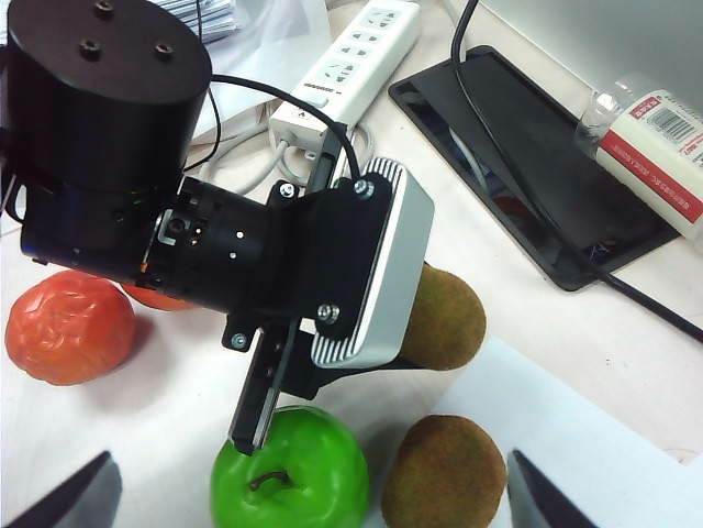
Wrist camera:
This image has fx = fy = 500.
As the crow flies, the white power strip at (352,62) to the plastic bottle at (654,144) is 10.1 inches.
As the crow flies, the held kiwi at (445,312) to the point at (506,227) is 6.2 inches.
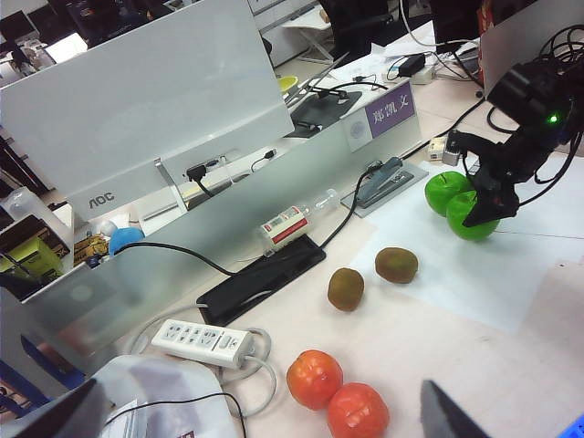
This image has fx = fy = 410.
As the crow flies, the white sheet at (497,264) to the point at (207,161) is 24.6 inches.
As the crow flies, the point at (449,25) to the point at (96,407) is 49.6 inches.
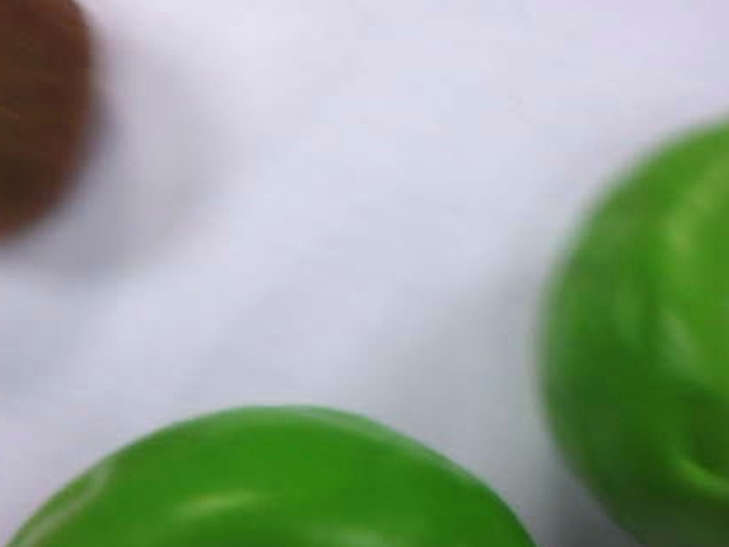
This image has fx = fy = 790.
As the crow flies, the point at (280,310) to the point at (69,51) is 3.0 inches.
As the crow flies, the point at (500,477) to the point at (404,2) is 5.0 inches.
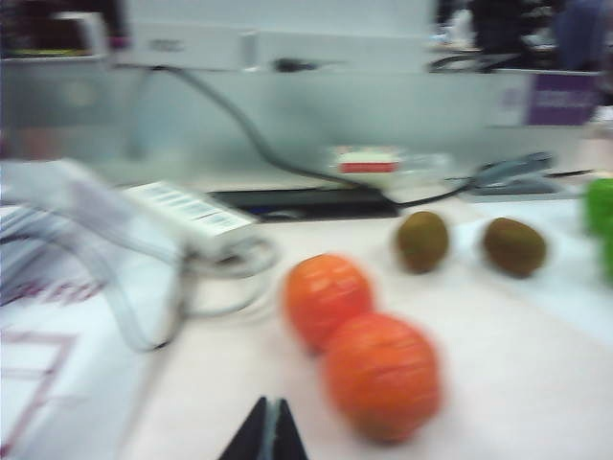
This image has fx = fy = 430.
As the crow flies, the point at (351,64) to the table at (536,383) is 23.9 inches.
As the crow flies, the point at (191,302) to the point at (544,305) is 13.0 inches.
